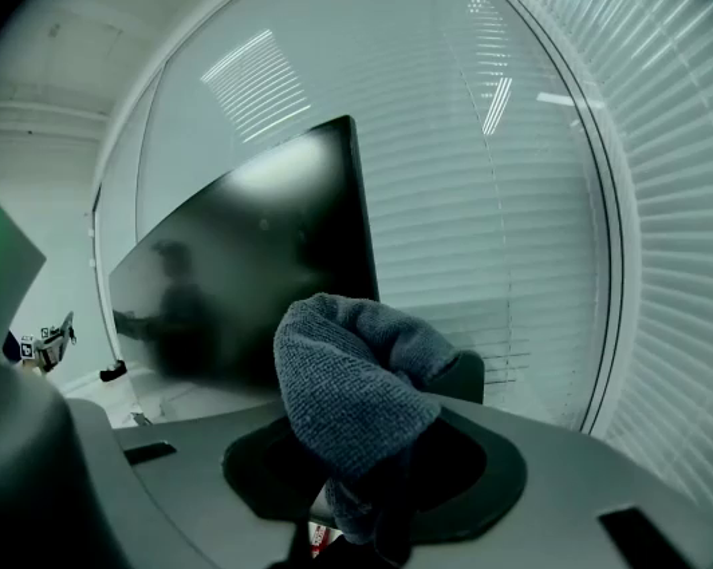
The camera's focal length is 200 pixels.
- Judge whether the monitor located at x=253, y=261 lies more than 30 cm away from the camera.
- No.
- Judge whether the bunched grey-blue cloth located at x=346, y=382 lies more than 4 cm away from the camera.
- Yes.
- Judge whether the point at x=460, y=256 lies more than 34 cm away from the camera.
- No.
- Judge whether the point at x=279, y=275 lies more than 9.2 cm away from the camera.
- Yes.
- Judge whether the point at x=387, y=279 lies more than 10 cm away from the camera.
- Yes.
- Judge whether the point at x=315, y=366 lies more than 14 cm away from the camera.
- No.
